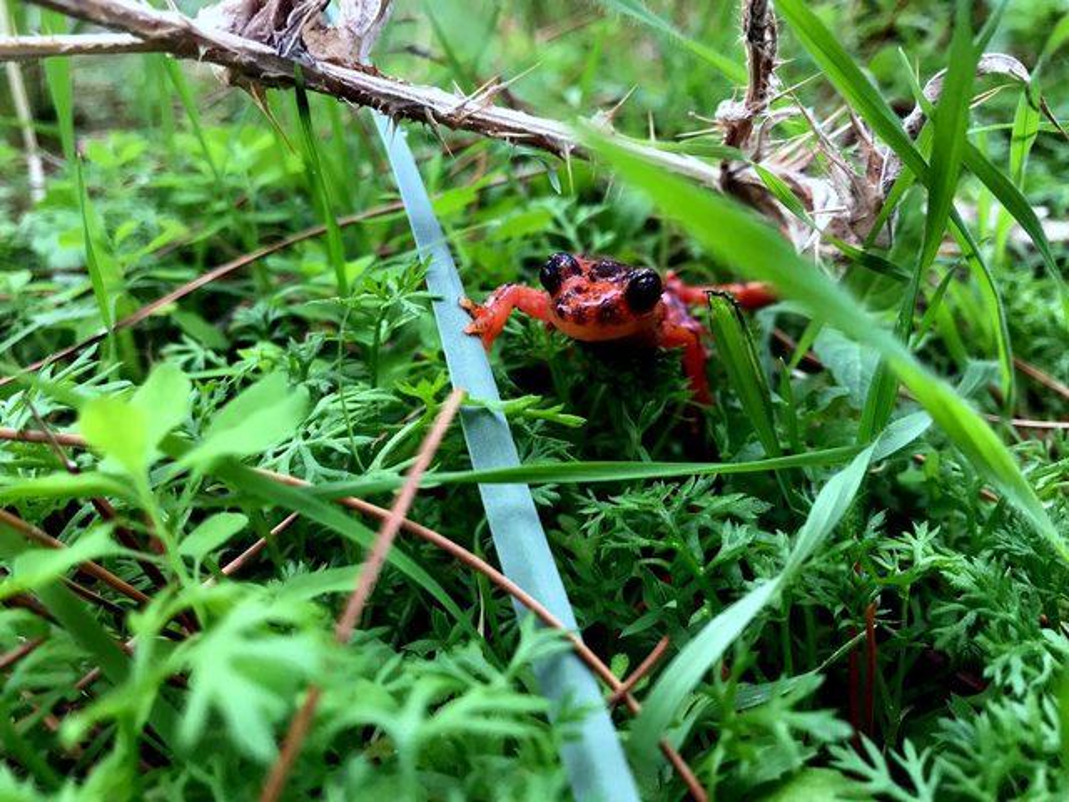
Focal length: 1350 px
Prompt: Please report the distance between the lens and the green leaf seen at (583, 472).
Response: 11.9 cm

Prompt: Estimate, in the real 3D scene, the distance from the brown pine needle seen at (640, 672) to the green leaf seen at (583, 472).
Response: 1.9 cm

